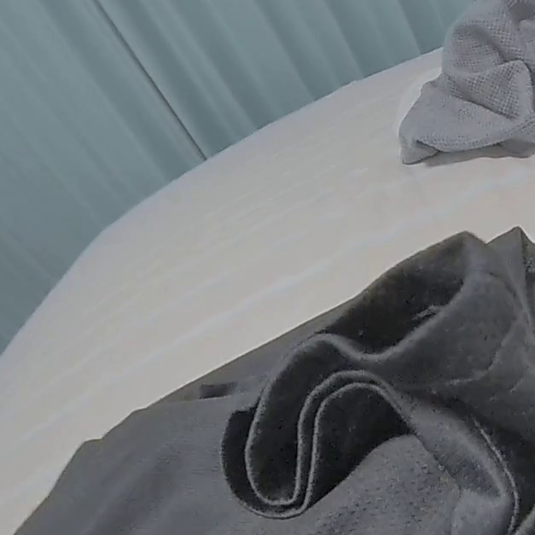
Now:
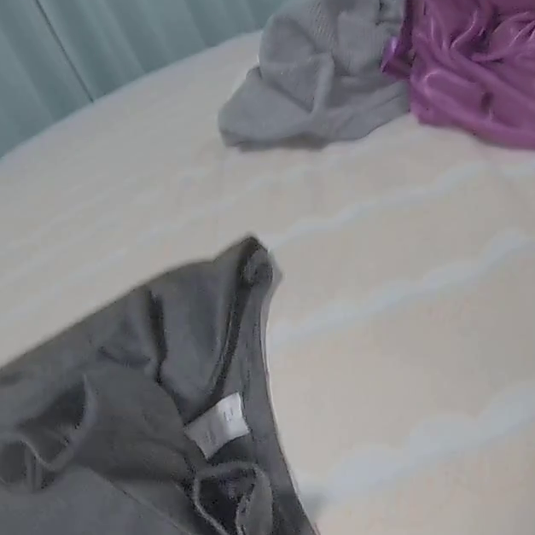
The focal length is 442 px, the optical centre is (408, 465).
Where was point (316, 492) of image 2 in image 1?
out of view
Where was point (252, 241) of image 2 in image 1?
[521, 233]
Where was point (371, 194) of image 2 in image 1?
out of view
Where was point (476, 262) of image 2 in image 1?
out of view
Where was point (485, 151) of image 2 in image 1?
out of view
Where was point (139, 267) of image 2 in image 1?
[356, 274]
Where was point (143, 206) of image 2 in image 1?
[332, 222]
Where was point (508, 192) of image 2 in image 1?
out of view
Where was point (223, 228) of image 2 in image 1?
[455, 230]
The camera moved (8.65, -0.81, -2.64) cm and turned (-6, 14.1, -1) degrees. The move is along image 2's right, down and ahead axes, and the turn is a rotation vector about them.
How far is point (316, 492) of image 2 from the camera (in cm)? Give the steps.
Same point in image 1: out of view, so can't triangulate
Estimated depth: about 14.8 cm
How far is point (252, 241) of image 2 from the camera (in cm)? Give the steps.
Same point in image 1: (521, 233)
Lens distortion: too large to triangulate
Estimated depth: about 20.1 cm
